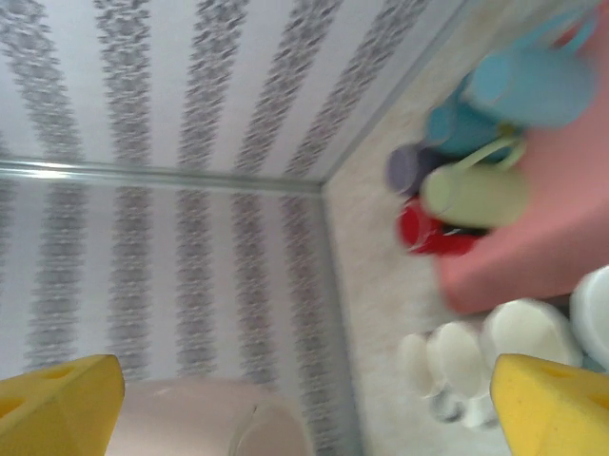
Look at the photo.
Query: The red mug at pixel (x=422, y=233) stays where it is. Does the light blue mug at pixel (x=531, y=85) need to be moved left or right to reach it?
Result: left
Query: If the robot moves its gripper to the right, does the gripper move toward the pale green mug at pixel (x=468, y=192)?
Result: yes
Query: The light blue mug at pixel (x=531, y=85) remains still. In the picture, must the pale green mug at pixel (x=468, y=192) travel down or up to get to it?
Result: up
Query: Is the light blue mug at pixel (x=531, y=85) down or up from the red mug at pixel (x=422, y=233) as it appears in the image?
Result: up
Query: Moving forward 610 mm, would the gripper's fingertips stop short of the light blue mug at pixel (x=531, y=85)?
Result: no
